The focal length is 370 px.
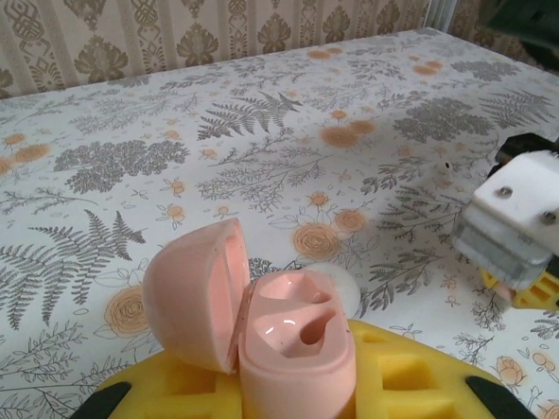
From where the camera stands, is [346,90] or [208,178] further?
[346,90]

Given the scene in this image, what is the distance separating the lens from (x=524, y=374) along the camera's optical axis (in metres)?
0.23

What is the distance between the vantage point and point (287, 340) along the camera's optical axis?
7.2cm

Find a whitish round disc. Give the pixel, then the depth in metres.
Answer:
[344, 281], 0.280 metres

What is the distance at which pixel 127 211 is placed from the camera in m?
0.33

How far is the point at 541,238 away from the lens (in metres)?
0.15

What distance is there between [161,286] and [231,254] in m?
0.02

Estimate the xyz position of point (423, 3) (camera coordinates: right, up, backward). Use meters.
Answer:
(0.315, 0.452, -0.784)

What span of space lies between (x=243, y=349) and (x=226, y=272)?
0.02 metres

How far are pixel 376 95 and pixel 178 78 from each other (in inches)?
11.41

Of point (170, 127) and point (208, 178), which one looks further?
point (170, 127)

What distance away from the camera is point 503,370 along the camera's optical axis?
0.23 m

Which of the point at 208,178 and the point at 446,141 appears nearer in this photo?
the point at 208,178

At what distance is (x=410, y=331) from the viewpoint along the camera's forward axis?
0.25 meters

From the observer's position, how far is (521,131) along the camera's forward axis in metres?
0.47

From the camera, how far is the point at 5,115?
43.9cm

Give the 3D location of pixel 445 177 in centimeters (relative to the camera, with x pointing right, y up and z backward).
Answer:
(17.8, 3.4, -38.8)
